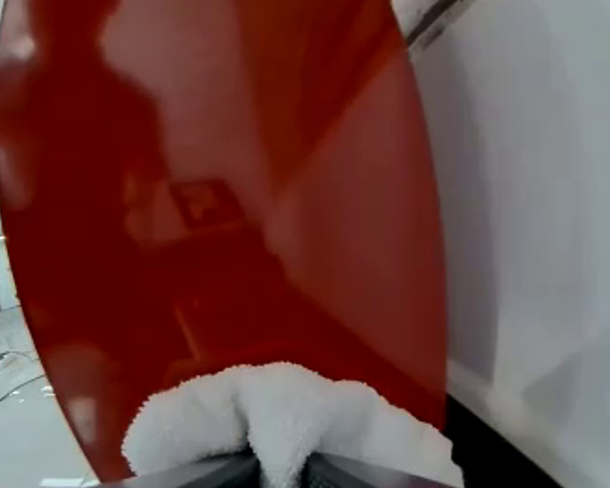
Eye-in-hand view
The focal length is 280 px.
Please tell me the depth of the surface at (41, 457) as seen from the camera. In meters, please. I'd say 0.220 meters.
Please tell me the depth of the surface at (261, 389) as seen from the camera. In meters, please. I'd say 0.093 meters.
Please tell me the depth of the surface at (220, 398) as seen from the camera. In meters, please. I'd say 0.093 meters.
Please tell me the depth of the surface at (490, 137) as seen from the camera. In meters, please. I'd say 0.131 meters.
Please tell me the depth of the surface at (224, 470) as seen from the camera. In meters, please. I'd say 0.070 meters.
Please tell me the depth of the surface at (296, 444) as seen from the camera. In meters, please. I'd say 0.080 meters.
